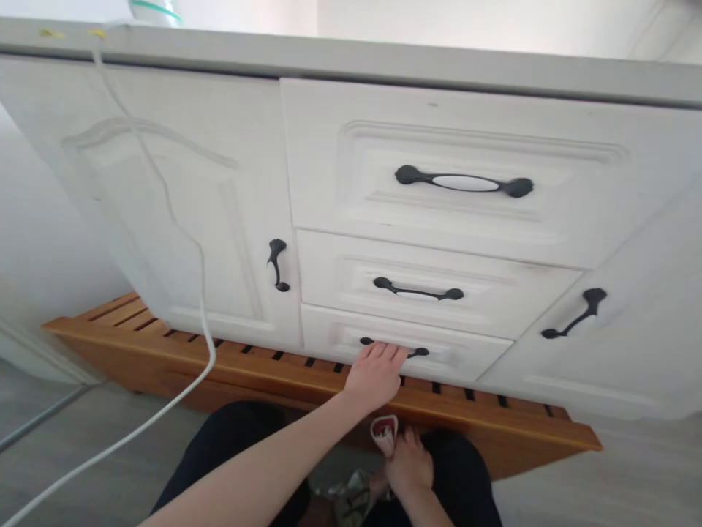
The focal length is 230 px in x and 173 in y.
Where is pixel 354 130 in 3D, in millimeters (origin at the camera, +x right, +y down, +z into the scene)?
(4, -175, 220)

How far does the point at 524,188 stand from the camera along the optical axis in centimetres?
20.4

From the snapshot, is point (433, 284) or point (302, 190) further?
point (433, 284)

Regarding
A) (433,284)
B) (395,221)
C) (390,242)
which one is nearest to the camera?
(395,221)

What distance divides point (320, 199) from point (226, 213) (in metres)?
0.16

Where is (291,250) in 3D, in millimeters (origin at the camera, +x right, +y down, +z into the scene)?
(-92, -29, 370)

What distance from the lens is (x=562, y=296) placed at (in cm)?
29.7

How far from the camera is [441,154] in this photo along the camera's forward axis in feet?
0.68

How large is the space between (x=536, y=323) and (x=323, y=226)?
0.39 metres

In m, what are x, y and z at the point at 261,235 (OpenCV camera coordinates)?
(-0.135, -0.057, 0.366)

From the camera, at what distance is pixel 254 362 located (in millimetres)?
612

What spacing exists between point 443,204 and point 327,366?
0.59m

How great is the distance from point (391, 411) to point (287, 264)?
0.52 meters

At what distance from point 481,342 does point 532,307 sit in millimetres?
133

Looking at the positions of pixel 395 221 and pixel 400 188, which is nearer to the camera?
pixel 400 188

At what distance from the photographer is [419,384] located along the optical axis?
564 millimetres

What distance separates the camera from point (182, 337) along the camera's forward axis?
0.69 m

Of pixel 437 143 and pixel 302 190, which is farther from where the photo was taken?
pixel 302 190

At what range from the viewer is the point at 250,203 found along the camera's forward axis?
1.091 ft

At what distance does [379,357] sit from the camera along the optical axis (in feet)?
1.36

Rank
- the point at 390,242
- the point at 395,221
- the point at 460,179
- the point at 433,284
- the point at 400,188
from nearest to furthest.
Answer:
the point at 460,179
the point at 400,188
the point at 395,221
the point at 390,242
the point at 433,284

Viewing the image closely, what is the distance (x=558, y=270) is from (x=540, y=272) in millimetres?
22

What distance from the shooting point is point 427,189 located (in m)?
0.23
